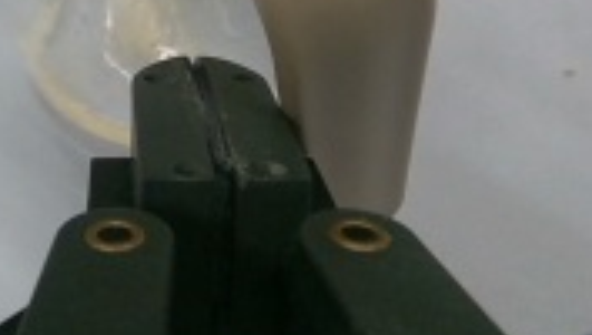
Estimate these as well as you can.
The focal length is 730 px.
| range to the spot at pixel column 102, row 296 | 0.06 m. |
| the spot at pixel column 416, row 256 z distance from camera | 0.07 m. |
| the spot at pixel column 118, row 72 camera depth | 0.16 m. |
